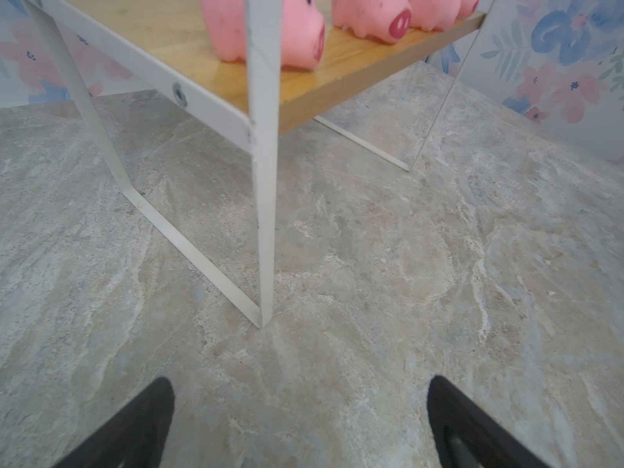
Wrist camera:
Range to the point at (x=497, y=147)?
0.454 m.

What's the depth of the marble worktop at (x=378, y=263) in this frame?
0.264 m.

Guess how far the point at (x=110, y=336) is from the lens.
0.185 m.

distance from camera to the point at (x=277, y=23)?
0.068 m.

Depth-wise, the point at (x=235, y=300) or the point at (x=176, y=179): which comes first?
The point at (x=235, y=300).

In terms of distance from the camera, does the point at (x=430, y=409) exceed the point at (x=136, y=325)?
Nope.

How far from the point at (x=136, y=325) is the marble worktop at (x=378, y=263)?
0.215 m.

